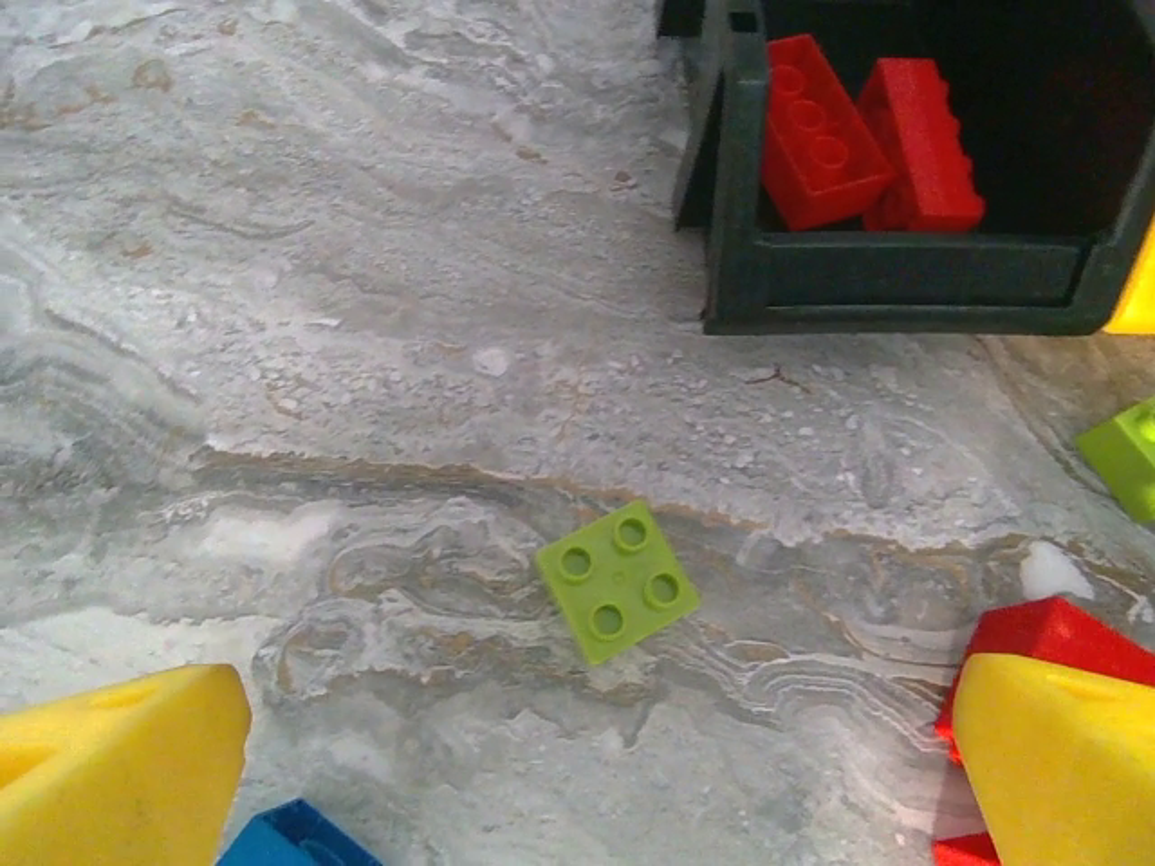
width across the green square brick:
3.2 cm.
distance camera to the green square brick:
17.9 cm.
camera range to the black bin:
19.6 cm.
